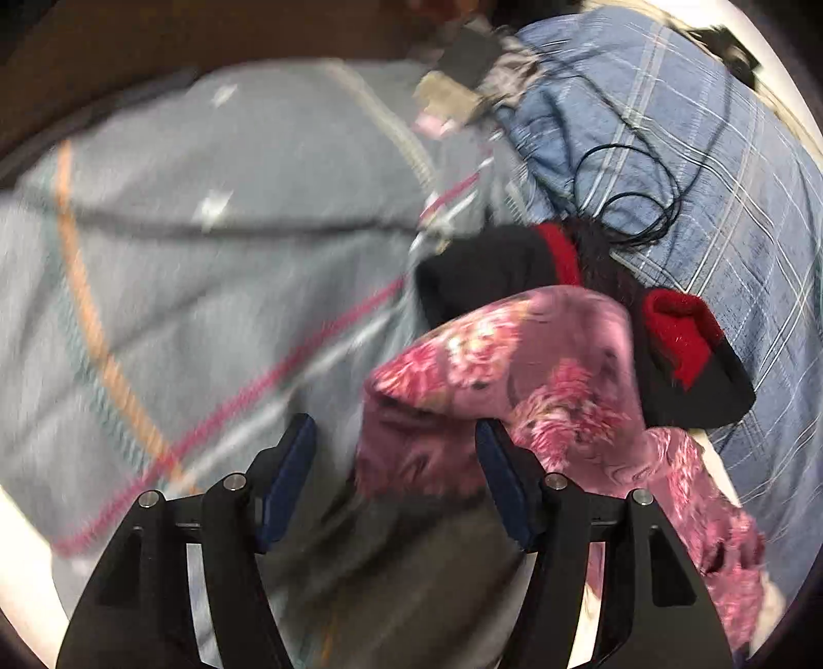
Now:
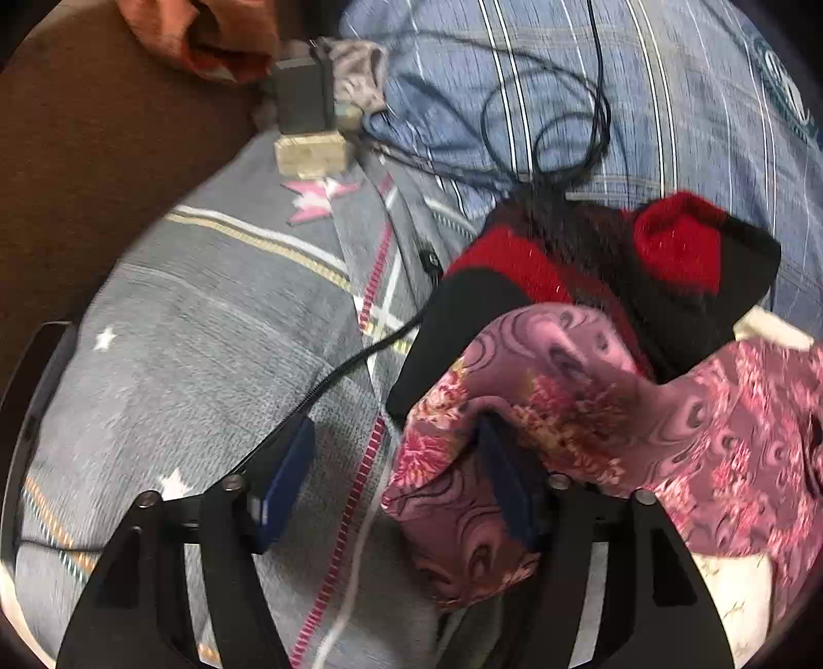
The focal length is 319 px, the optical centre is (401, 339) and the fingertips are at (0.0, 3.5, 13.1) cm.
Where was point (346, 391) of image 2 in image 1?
[390, 242]
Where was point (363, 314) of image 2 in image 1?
[430, 208]
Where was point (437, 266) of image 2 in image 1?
[491, 225]
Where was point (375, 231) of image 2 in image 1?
[465, 172]
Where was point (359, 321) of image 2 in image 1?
[424, 210]
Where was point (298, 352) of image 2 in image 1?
[375, 191]
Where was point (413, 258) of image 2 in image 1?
[480, 206]
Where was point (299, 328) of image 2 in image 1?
[381, 182]
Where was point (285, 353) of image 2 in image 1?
[366, 184]
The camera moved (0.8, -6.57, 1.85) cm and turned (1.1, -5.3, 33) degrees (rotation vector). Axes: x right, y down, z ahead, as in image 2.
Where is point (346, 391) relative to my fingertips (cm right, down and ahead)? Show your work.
Match in image 1: (390, 242)
Lens distortion: small
Corrected for the turn = (390, 242) rotated by (-1.1, 5.3, -33) degrees = (369, 262)
Shift in y = 262 - 391 = -129 px
Pixels from centre = 262 - 339 = -77 px
Depth = (focal length * move down - pixels from centre * move ahead) / shift = (319 * (-6.57) - (-77) * 1.85) / (-129) = (-2095.83 - (-142.45)) / (-129) = -1953.38 / (-129) = 15.1 cm
Right of the camera = (x - centre x) * depth / focal length = (346 - 401) * 15.1 / 319 = -2.6 cm
Down from the camera = (y - centre y) * depth / focal length = (391 - 339) * 15.1 / 319 = 2.5 cm
From the fingertips = (right, down, depth) - fingertips = (-2.6, 2.5, 15.1) - (0.0, 3.5, 13.1) = (-2.6, -1.0, 2.0) cm
Is that point where the fingertips would close? no
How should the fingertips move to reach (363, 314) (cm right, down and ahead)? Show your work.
Match in image 1: (430, 208)
Lens distortion: too large to triangulate
Estimated depth ≈ 16.8 cm
Right of the camera = (x - centre x) * depth / focal length = (363 - 401) * 16.8 / 319 = -2.0 cm
Down from the camera = (y - centre y) * depth / focal length = (314 - 339) * 16.8 / 319 = -1.3 cm
From the fingertips = (right, down, depth) - fingertips = (-2.0, -1.3, 16.8) - (0.0, 3.5, 13.1) = (-2.0, -4.8, 3.7) cm
Is that point where the fingertips would close? no
